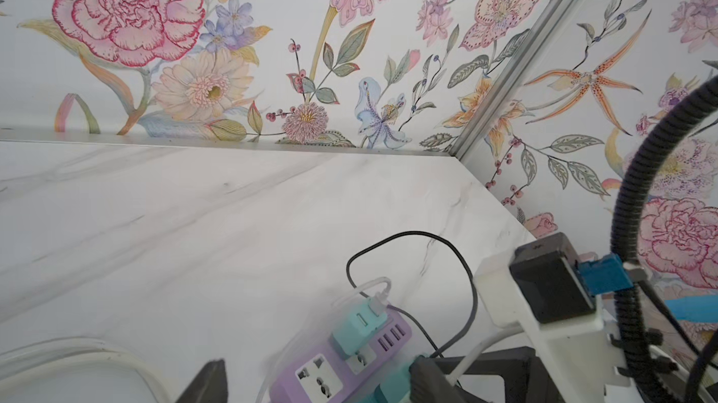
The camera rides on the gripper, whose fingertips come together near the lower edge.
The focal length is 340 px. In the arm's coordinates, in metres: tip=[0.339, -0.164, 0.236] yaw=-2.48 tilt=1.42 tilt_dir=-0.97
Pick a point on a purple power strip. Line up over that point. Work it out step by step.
Purple power strip: pixel (320, 377)
Where the gripper would land: below the picture
Error right in the picture ≈ 0.072 m
Error up in the picture ≈ 0.100 m
Picture right, in the arm's axes = (cos(yaw), sin(yaw)) = (cos(-2.48), sin(-2.48)) = (-0.789, -0.614)
Picture up, in the arm's axes = (-sin(yaw), cos(yaw)) = (0.614, -0.789)
Move = error right * picture right + error up * picture up = 0.072 * (-0.789, -0.614) + 0.100 * (0.614, -0.789) = (0.005, -0.123) m
New position = tip + move = (0.339, -0.164) + (0.005, -0.123) = (0.344, -0.287) m
Length of the move = sqrt(0.005^2 + (-0.123)^2) = 0.123 m
Lined up already (within 0.02 m)? 0.123 >= 0.02, so no
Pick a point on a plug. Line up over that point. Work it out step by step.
Plug: pixel (364, 320)
Where the gripper would land: below the picture
Error right in the picture ≈ 0.098 m
Error up in the picture ≈ 0.132 m
Picture right, in the arm's axes = (cos(yaw), sin(yaw)) = (cos(-2.48), sin(-2.48)) = (-0.789, -0.614)
Picture up, in the arm's axes = (-sin(yaw), cos(yaw)) = (0.614, -0.789)
Move = error right * picture right + error up * picture up = 0.098 * (-0.789, -0.614) + 0.132 * (0.614, -0.789) = (0.004, -0.164) m
New position = tip + move = (0.339, -0.164) + (0.004, -0.164) = (0.343, -0.328) m
Length of the move = sqrt(0.004^2 + (-0.164)^2) = 0.164 m
Lined up already (within 0.02 m)? 0.164 >= 0.02, so no
